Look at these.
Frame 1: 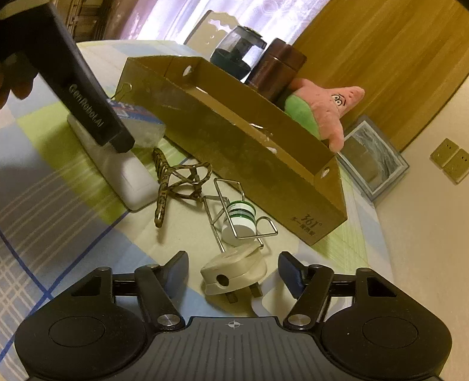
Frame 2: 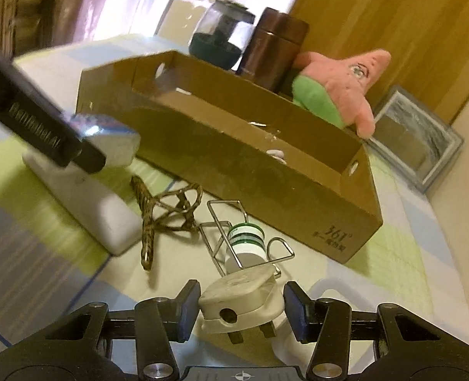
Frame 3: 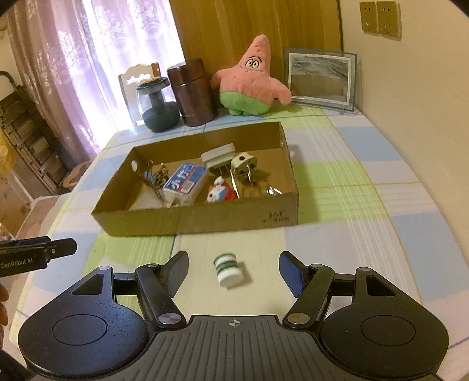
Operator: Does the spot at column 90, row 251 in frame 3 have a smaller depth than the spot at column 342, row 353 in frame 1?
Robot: no
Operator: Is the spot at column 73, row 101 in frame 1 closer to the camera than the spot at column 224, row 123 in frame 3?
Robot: yes
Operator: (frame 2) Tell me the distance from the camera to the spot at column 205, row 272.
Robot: 20.9 centimetres
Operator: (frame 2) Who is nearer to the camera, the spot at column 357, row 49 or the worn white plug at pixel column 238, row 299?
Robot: the worn white plug at pixel column 238, row 299
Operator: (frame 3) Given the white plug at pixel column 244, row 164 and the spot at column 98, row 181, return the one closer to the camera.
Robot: the white plug at pixel column 244, row 164
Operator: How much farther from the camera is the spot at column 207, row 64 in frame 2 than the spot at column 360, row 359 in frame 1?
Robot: 39.2 centimetres
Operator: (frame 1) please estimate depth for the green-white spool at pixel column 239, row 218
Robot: 19.5 centimetres
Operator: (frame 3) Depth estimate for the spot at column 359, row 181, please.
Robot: 35.0 centimetres
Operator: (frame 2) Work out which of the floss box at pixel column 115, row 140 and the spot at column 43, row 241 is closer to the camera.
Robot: the spot at column 43, row 241
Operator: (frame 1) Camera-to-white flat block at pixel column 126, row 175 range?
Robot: 17.5 centimetres
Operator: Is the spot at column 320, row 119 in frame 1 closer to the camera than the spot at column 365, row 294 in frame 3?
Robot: no
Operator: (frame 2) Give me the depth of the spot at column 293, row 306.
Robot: 11.1 centimetres
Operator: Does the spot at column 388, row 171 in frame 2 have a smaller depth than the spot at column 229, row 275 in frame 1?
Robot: no
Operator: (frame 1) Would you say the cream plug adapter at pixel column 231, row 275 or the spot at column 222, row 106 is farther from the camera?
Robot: the spot at column 222, row 106
